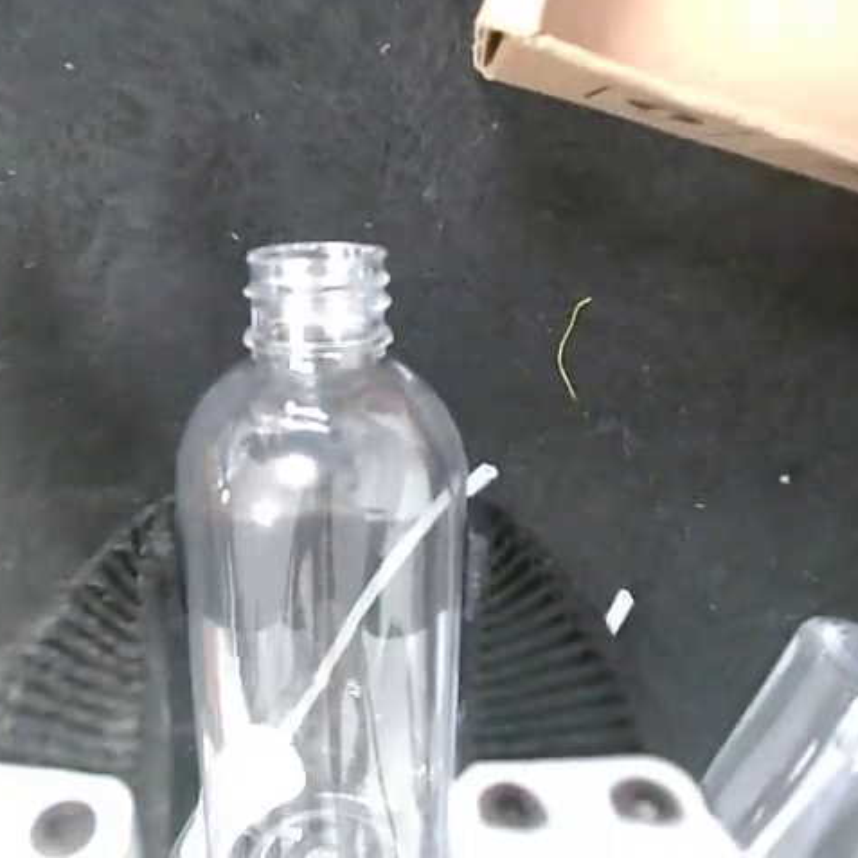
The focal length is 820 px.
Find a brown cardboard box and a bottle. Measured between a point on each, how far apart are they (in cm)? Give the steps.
Brown cardboard box: at (801, 83), depth ≈ 15.4 cm
Bottle: at (317, 452), depth ≈ 11.8 cm
Difference across the image ≈ 11.3 cm
Depth difference = 15.4 - 11.8 = 3.6 cm
Straight-line distance = √(difference across the image² + depth difference²) = √(11.3² + 3.6²) = 11.9 cm
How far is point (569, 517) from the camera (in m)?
0.19
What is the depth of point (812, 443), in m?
0.18
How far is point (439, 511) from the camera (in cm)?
12.1
